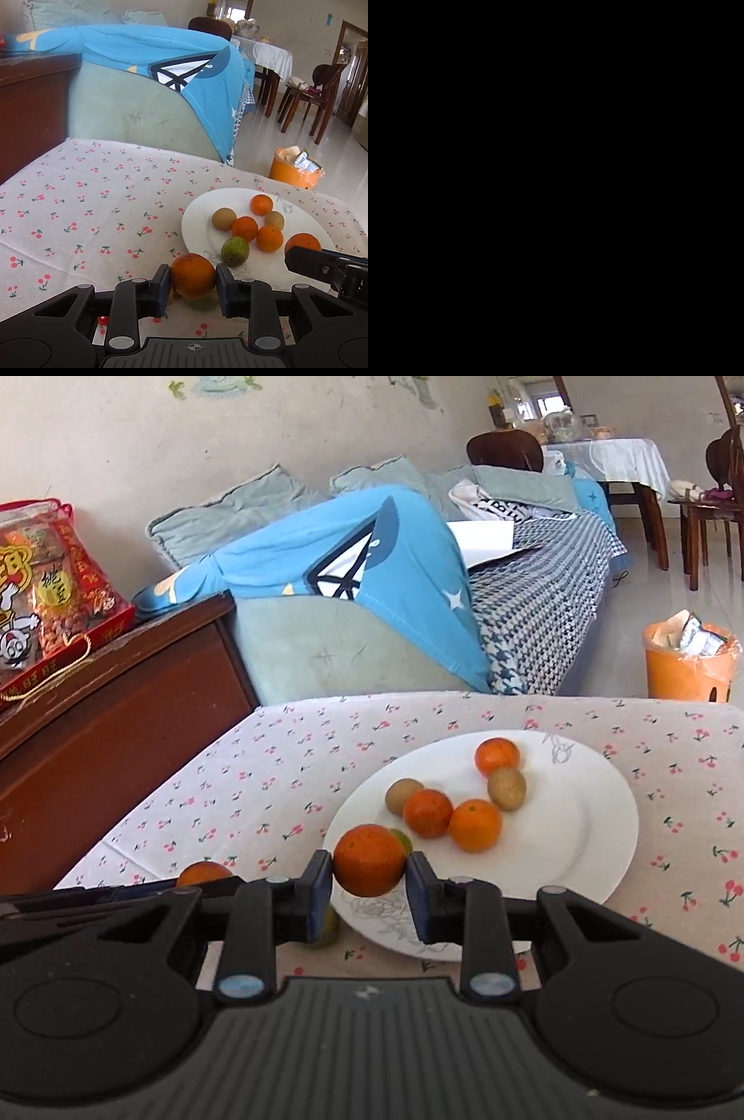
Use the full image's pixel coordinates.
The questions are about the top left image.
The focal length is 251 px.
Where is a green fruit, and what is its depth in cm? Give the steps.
Position in the image: (235, 252)
Endpoints: (222, 245), (247, 258)
Span in the image = √((247 - 222)² + (258 - 245)²) = 28 px
Actual span ≈ 2.9 cm
Depth = focal length × actual span / span in the image = 251 × 2.9 / 28 = 26.0 cm
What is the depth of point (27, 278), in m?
0.19
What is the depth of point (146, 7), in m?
1.08
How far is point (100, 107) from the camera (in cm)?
41.4
